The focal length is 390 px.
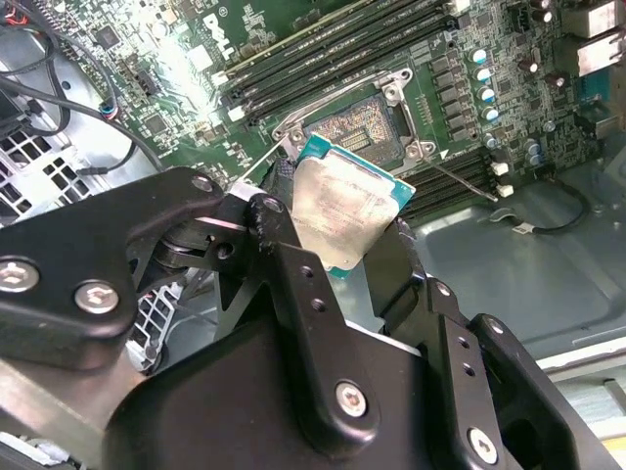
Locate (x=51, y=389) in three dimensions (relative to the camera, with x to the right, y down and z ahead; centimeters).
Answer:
(-3.7, 2.2, 5.4)

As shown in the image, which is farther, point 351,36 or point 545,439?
point 351,36

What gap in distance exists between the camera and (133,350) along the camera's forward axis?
287mm

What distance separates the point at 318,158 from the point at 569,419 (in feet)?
0.334

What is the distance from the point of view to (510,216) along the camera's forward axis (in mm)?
287

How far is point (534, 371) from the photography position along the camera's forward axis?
0.099m

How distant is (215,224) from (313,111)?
0.182 m

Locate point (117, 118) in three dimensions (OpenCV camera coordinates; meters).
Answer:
(-0.135, -0.080, 0.269)

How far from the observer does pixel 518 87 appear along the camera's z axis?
0.257 metres

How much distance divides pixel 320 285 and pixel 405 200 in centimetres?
7.2

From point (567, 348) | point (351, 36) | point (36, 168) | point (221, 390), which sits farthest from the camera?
point (36, 168)

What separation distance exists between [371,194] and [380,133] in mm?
143

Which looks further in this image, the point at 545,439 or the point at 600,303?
the point at 600,303

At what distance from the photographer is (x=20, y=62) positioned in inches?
9.82

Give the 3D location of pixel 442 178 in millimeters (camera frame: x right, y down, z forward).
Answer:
(100, -41, 294)

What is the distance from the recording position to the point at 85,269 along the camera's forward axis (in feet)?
0.209

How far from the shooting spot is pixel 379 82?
254 mm

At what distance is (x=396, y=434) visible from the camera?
69 mm

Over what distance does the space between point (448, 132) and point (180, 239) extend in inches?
9.01

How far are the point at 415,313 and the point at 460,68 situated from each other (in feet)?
0.652

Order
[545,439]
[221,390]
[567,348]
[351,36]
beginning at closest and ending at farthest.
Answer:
[221,390] → [545,439] → [567,348] → [351,36]

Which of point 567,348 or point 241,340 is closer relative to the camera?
point 241,340

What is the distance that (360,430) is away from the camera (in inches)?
2.30
